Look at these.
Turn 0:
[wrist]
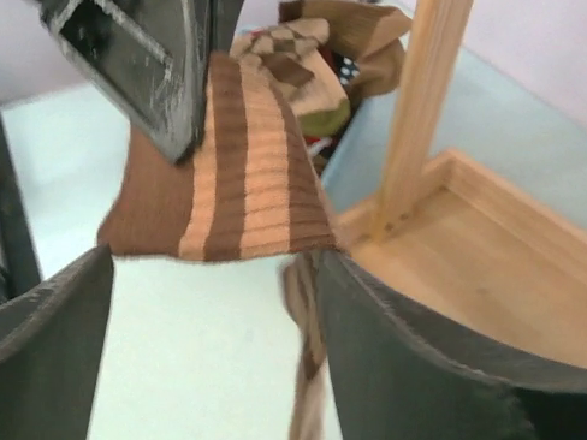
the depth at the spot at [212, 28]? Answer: Depth: 17.5 centimeters.
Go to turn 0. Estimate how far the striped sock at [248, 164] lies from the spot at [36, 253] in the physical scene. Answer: About 47.7 centimeters.
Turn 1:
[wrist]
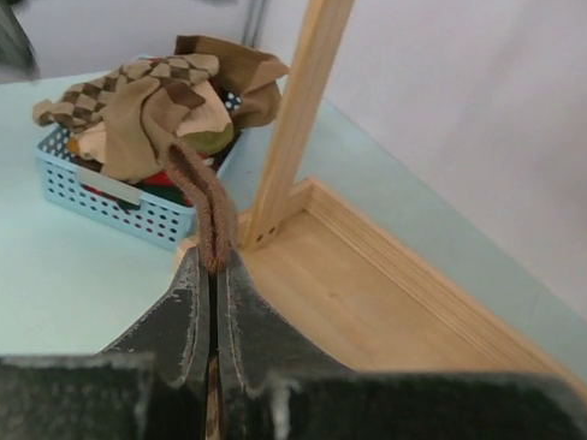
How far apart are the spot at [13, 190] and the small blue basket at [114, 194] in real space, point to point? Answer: About 16.0 centimeters apart.
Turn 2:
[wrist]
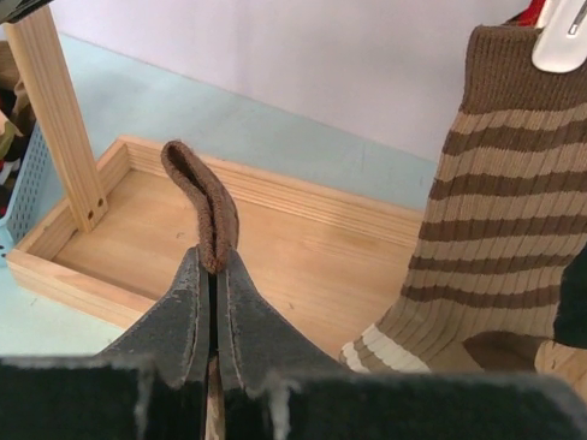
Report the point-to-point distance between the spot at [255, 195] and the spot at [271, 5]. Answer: Just about 27.7 centimeters.
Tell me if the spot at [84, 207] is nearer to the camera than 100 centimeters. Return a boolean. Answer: True
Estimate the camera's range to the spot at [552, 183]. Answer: 22.5 centimeters.
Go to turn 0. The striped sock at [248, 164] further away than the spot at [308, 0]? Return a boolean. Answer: False
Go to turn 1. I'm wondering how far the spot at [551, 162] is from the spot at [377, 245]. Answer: roughly 25.3 centimeters
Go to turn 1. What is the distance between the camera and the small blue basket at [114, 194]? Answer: The depth is 56.1 centimeters.
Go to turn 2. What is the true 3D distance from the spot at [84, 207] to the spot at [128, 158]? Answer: It's about 11.3 centimeters.
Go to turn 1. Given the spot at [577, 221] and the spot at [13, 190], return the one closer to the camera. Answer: The spot at [13, 190], it seems.
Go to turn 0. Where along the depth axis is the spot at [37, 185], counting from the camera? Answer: 61.6 centimeters or so.
